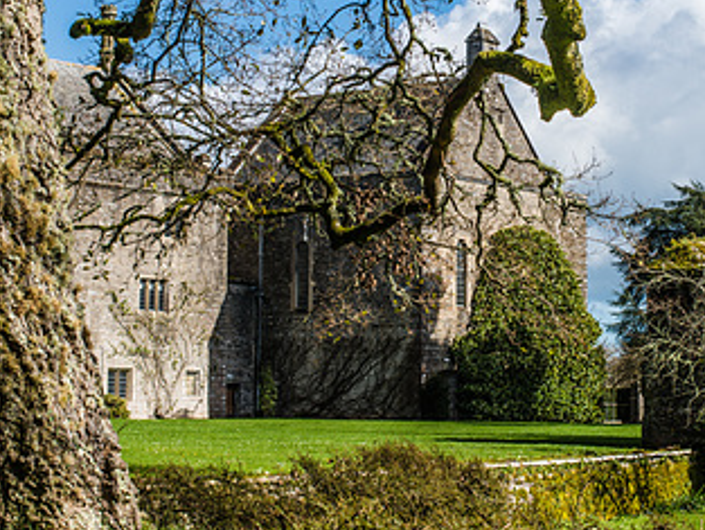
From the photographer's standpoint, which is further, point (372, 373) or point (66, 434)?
point (372, 373)

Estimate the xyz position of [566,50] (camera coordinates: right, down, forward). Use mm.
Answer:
(1146, -1148, 6085)

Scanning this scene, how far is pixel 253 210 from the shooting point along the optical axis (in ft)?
32.1

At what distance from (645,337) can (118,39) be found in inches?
412

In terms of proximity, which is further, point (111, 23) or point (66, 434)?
point (111, 23)

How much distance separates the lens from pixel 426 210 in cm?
835

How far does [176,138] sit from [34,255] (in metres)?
4.75

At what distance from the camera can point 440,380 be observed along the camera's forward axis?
3096cm

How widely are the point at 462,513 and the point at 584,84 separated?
8.02 ft

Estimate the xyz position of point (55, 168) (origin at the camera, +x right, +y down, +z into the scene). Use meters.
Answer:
(-1.45, -0.48, 5.89)

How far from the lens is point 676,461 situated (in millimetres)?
15458

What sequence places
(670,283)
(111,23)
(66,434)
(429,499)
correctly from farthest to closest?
(670,283) → (111,23) → (429,499) → (66,434)

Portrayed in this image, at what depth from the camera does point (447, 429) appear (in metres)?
24.6

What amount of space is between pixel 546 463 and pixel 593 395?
17.8 metres

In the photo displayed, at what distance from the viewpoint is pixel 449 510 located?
6.22m

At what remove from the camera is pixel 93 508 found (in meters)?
5.59

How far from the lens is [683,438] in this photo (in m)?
16.8

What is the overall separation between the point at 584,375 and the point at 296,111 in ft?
70.8

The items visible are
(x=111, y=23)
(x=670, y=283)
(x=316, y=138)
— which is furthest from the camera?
(x=670, y=283)

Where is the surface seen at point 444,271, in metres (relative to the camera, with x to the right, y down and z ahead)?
(2.38, 0.18, 29.78)

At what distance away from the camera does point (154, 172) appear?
10.6 metres

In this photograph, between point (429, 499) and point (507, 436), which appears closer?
point (429, 499)

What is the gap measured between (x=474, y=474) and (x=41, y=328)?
4115 millimetres
